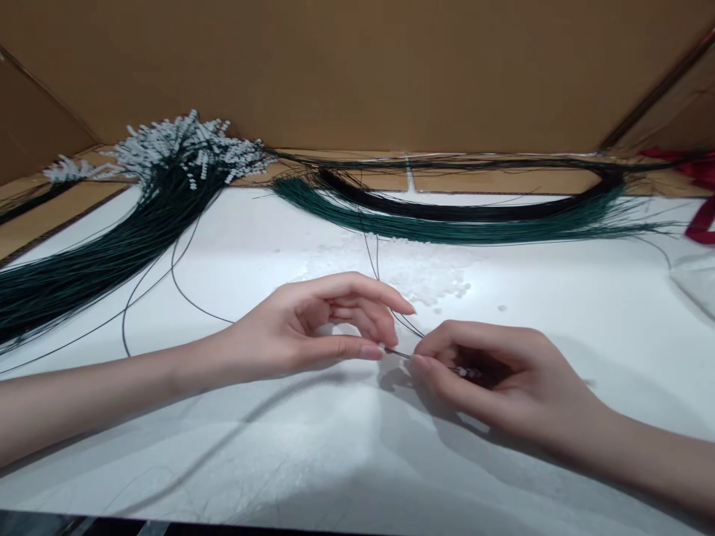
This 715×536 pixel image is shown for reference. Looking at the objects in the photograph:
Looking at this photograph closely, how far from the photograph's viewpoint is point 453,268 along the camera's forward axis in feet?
0.77

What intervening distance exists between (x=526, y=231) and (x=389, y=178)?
0.718 ft

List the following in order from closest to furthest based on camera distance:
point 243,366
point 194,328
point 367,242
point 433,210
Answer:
point 243,366
point 194,328
point 367,242
point 433,210

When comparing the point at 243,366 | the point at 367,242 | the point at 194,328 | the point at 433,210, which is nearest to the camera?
the point at 243,366

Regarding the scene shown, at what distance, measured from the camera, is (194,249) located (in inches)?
10.53

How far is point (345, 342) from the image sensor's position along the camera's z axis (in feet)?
0.48

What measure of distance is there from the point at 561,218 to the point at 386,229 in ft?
0.70

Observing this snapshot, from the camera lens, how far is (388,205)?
12.50 inches

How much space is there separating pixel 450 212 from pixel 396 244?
0.361 ft

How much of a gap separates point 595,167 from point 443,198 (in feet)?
0.92

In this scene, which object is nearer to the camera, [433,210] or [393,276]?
[393,276]

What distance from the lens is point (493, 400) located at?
11.0cm

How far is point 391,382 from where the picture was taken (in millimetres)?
163

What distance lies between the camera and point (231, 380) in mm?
132

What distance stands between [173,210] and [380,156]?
343mm

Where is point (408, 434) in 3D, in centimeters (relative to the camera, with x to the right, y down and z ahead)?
(3.2, 13.8, 14.1)

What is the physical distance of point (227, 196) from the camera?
34.4 cm

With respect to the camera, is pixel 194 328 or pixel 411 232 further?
pixel 411 232

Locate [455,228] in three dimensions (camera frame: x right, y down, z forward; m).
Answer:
(0.116, -0.062, 0.274)

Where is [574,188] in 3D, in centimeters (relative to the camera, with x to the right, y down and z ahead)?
(32.2, -15.6, 34.5)

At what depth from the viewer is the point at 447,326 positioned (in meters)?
0.14

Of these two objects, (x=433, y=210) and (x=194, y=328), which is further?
(x=433, y=210)

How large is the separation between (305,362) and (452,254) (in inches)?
7.80
